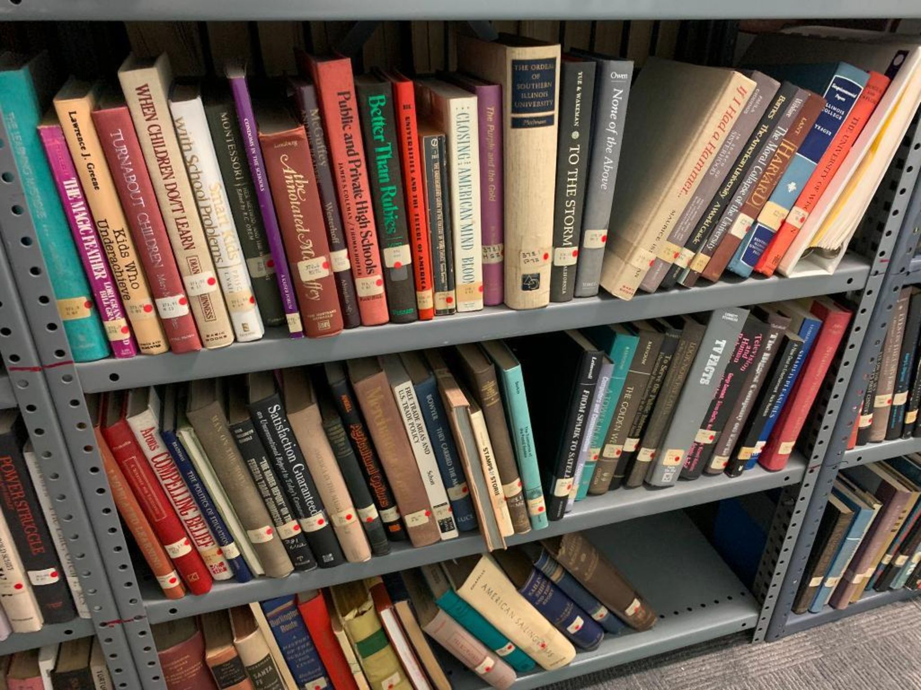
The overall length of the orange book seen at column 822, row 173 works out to 22.6 centimeters.
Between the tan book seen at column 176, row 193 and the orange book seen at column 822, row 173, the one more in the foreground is the tan book.
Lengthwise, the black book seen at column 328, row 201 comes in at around 21.6 centimeters.
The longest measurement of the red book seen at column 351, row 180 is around 23.0 centimeters.
